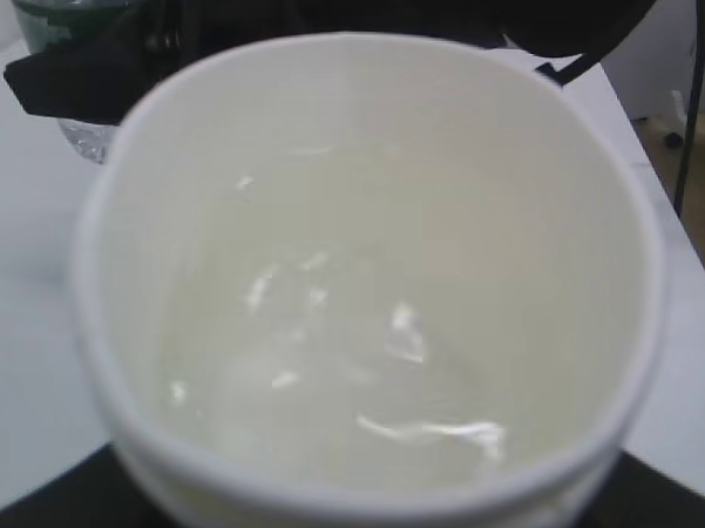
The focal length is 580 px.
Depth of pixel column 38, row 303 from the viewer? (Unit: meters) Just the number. 0.295
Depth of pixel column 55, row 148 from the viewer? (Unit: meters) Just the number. 0.416
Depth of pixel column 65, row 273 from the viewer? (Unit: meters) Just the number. 0.312
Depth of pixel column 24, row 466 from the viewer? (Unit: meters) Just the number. 0.226
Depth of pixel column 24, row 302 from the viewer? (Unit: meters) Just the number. 0.295
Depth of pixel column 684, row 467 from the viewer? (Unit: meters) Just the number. 0.222
